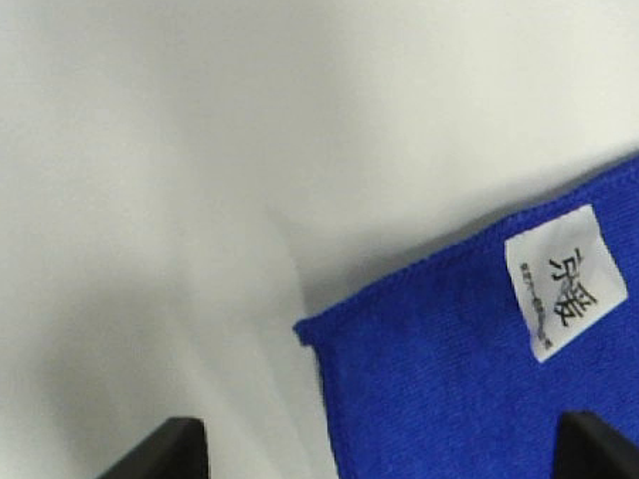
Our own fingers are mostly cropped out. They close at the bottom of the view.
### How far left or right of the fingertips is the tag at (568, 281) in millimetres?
48 to the right

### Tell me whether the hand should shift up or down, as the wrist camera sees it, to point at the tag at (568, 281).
up

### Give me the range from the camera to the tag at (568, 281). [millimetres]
175

